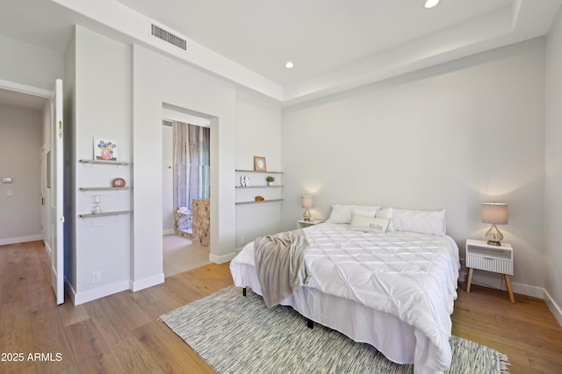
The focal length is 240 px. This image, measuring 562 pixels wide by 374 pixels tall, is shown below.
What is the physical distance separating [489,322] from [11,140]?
8.23m

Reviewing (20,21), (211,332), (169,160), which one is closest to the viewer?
(211,332)

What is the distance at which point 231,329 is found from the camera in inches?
84.1

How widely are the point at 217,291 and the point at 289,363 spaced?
1436 millimetres

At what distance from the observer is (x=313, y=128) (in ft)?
15.3

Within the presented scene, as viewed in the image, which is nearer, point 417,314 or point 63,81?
point 417,314

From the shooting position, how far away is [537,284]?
2707mm

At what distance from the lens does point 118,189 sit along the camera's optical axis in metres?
2.81

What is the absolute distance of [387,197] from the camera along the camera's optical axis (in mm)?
3752

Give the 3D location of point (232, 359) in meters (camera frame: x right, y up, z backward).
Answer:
(-0.37, -1.31, -1.78)

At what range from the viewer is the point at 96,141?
2650mm

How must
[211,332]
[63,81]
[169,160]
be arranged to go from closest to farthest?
[211,332], [63,81], [169,160]

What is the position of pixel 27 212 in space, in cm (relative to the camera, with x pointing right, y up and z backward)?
(-537, -53, -498)

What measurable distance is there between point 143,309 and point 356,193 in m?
3.41

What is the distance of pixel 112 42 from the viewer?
276cm

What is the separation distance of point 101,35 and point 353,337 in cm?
402

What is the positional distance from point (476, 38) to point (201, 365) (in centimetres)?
434

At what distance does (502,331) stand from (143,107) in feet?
14.6

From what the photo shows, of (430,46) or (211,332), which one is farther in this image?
(430,46)

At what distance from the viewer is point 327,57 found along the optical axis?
362 cm

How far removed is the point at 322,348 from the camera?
1.89m

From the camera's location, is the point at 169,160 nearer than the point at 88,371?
No

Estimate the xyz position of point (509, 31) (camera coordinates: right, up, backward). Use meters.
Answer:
(2.51, 1.71, -2.59)
